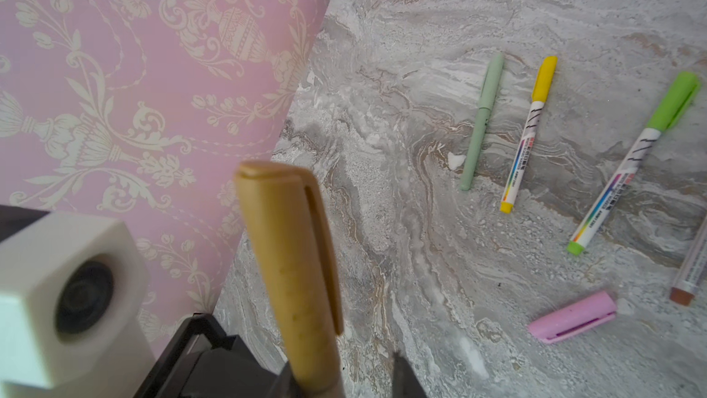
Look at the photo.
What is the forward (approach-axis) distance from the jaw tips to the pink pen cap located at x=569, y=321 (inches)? About 3.9 inches
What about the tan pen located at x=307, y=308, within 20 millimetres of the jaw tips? Nope
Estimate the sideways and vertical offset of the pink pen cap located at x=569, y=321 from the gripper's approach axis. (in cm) 16.4 centimetres right and 8.6 centimetres down
